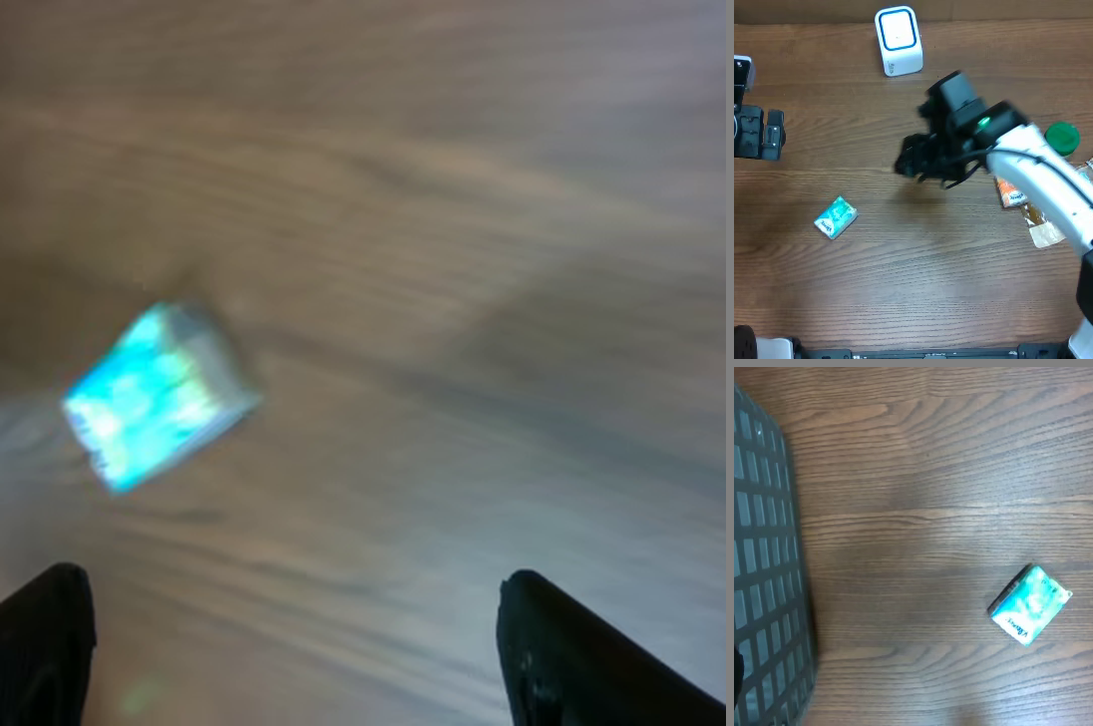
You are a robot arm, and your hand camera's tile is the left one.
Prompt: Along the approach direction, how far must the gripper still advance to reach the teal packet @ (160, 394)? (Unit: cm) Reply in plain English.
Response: 14.7 centimetres forward.

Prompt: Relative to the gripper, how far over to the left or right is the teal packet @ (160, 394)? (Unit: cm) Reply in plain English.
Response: Approximately 5.4 centimetres to the left.

